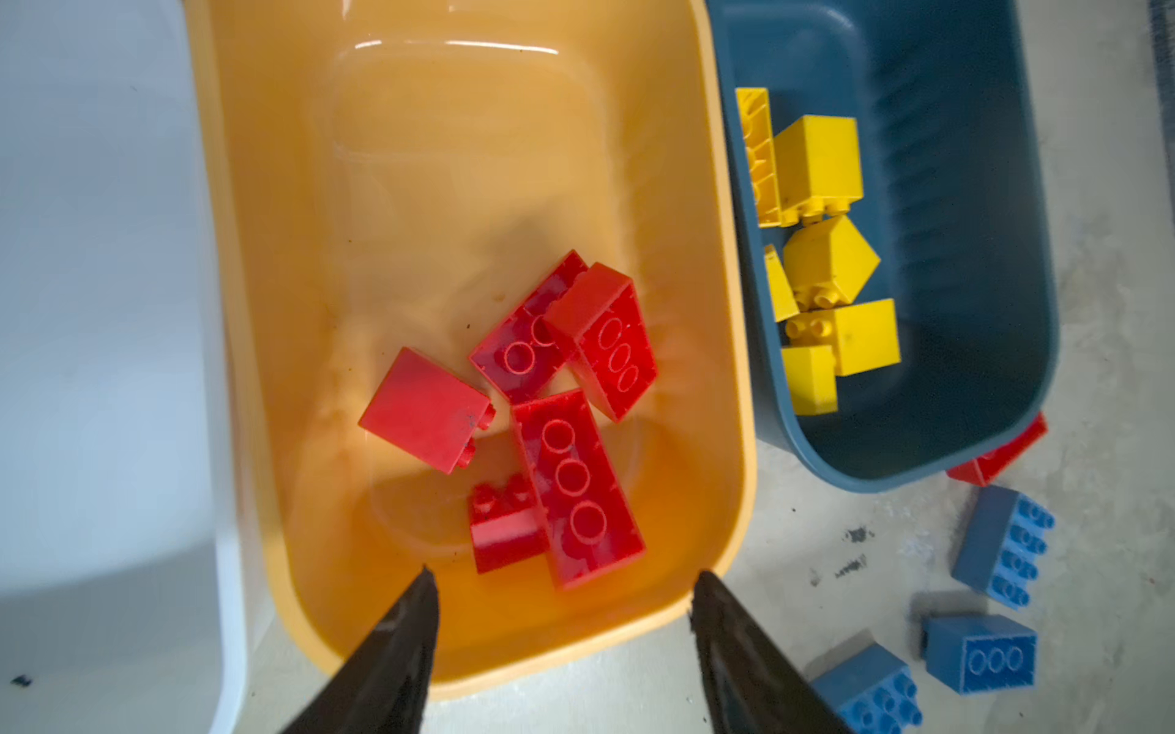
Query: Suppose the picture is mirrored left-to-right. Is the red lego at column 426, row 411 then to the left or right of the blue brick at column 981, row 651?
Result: right
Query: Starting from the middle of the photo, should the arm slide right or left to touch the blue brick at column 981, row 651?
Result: right
